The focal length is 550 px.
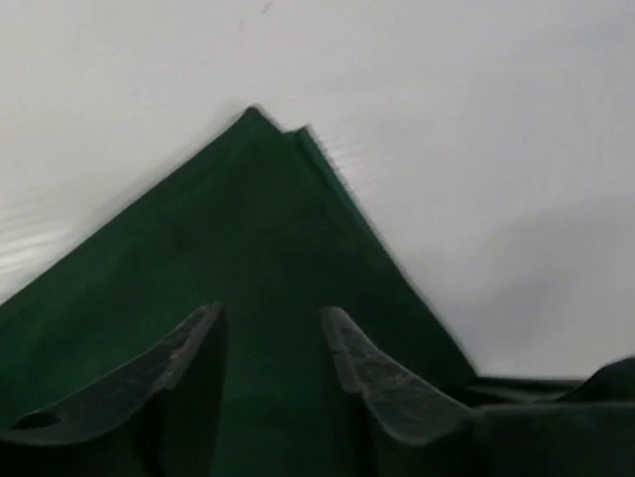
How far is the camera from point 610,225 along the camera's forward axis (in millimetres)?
397

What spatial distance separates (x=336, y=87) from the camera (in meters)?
0.320

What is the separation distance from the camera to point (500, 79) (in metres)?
0.360

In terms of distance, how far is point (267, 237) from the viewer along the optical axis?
30.7 cm

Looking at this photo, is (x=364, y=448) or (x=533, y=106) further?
(x=533, y=106)

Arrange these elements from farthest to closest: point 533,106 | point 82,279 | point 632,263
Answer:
1. point 632,263
2. point 533,106
3. point 82,279

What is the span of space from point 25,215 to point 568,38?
0.353 meters

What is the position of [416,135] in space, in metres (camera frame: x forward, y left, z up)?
(0.340, -0.060, 0.062)

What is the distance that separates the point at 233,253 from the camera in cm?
30.1

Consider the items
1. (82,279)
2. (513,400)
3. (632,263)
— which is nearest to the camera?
(513,400)

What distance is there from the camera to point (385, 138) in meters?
0.333

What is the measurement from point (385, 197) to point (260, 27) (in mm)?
120

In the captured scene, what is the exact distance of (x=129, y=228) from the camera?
0.282m

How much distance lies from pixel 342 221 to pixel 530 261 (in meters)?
0.140

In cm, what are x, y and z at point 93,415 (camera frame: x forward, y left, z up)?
(7.4, 3.1, -2.5)

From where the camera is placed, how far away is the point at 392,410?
0.078m

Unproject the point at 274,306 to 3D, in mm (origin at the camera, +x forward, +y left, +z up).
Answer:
(308, 24, -38)

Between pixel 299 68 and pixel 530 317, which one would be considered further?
pixel 530 317

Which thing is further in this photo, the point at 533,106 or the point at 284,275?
the point at 533,106

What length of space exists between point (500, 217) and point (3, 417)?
0.311 meters

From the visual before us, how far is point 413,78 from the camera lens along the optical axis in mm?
337

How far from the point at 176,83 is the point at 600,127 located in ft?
0.948

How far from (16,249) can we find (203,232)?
0.093 m
